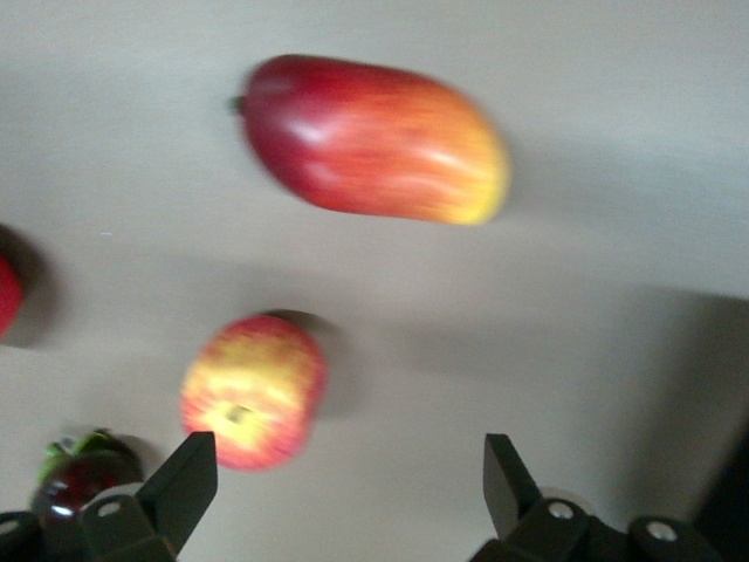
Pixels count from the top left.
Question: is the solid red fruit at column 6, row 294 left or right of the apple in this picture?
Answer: Left

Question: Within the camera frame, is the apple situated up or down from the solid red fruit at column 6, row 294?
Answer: Down

